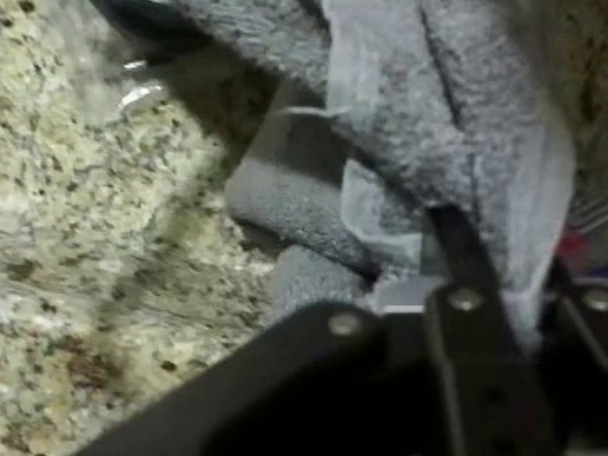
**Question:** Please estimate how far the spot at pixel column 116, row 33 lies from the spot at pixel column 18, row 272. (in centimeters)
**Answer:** Around 14.3 cm.

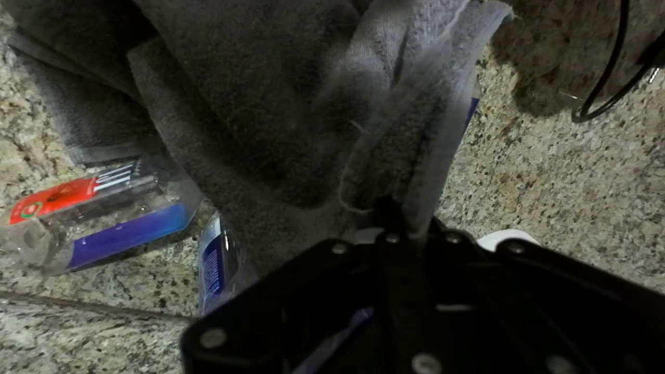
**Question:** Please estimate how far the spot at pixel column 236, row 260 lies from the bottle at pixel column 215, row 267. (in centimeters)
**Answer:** Around 2.8 cm.

